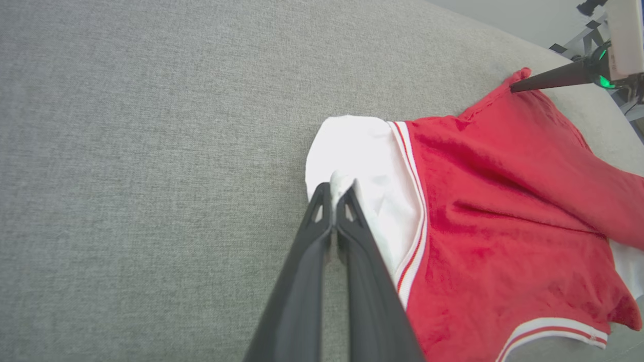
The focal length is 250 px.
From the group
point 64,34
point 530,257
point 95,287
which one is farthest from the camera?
point 530,257

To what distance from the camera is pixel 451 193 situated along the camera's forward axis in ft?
0.63

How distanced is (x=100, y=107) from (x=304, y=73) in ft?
0.46

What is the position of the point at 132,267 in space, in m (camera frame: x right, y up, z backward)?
(-0.098, -0.045, -0.128)

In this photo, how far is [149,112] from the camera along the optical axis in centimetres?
15.4

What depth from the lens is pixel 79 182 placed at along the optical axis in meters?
0.13

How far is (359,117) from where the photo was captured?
0.624ft

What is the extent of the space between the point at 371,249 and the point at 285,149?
0.382 feet

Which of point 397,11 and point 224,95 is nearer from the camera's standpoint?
point 224,95

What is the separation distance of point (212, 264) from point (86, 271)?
0.06m

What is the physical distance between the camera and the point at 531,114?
0.29 m

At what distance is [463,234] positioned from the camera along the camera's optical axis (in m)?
0.19

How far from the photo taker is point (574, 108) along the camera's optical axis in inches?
13.95

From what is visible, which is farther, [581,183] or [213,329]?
[581,183]

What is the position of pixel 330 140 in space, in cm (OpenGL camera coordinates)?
(0.6, 2.9, -17.4)

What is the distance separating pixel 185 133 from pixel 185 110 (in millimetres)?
17

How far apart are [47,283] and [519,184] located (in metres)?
0.33

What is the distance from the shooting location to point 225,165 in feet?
0.52

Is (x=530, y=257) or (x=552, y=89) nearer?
(x=530, y=257)

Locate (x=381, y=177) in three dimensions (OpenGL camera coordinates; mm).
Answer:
(41, 2, -175)

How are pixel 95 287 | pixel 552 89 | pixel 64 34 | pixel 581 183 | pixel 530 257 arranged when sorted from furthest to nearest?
pixel 552 89
pixel 581 183
pixel 530 257
pixel 64 34
pixel 95 287

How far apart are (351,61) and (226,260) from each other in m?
0.19

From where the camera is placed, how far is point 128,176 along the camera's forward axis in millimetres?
139
